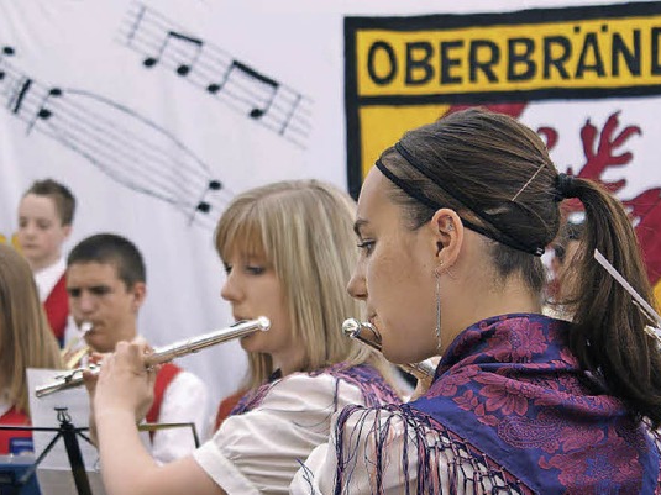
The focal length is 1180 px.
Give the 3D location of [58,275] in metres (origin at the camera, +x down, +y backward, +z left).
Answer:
(0.11, -4.57, 1.05)

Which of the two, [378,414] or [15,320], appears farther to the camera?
[15,320]

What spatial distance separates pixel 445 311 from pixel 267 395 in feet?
2.73

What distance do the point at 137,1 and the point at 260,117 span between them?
0.65m

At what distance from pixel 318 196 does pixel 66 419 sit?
2.73 ft

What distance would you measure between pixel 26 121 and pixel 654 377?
3430 mm

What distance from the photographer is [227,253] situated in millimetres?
2588

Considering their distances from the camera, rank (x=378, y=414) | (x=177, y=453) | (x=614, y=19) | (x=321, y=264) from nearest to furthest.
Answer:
(x=378, y=414)
(x=321, y=264)
(x=177, y=453)
(x=614, y=19)

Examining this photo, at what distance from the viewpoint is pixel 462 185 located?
1504mm

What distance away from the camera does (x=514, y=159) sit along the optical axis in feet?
5.04

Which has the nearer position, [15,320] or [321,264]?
[321,264]

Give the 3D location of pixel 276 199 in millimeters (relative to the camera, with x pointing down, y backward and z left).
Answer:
(-105, -2572, 118)

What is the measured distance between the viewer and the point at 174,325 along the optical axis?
440cm

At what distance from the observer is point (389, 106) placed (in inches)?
169

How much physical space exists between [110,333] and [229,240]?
6.37 feet

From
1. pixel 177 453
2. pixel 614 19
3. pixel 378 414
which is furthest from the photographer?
pixel 614 19

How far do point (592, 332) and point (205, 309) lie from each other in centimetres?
297

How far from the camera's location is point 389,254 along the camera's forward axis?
1556 millimetres

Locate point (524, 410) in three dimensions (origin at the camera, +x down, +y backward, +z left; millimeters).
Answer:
(192, -1392, -229)

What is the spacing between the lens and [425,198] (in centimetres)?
152

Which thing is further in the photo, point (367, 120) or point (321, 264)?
point (367, 120)

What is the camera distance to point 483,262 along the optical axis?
1.52 m

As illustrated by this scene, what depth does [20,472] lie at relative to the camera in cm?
265
